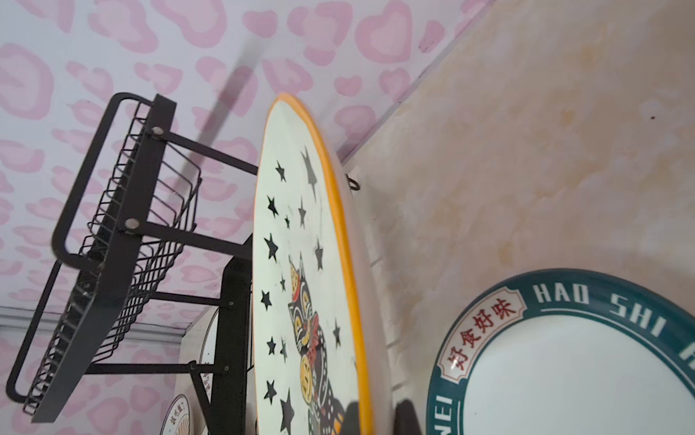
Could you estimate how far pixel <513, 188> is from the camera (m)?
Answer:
0.29 m
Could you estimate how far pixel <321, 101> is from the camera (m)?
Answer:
0.49 m
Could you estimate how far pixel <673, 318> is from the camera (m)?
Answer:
0.17 m
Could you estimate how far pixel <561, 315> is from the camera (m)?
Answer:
0.23 m
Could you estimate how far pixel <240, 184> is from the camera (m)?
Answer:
0.60 m
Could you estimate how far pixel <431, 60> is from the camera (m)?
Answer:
0.45 m
